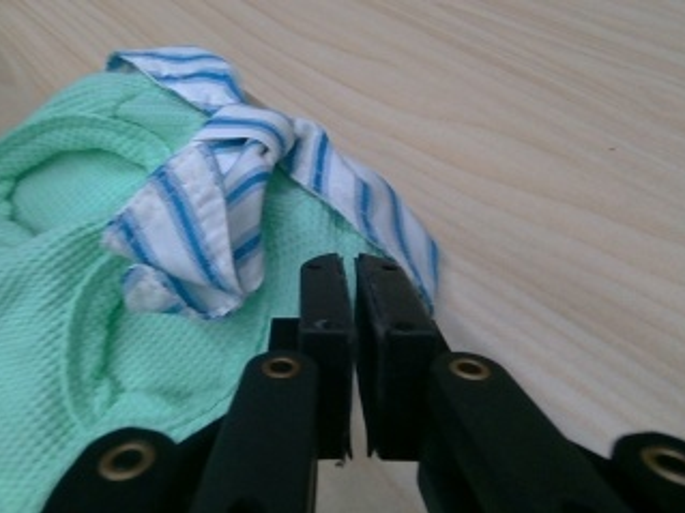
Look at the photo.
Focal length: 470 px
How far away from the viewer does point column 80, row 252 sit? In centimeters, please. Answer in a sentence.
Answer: Looking through the camera, point column 80, row 252 is about 12.5 cm away.
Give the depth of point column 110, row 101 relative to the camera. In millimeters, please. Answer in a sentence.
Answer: Point column 110, row 101 is at a depth of 154 mm.
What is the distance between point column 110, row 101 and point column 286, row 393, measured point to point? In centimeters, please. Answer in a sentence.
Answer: Going straight from point column 110, row 101 to point column 286, row 393 covers 13.8 cm.
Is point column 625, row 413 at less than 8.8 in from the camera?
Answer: Yes
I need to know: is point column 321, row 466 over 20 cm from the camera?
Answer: No
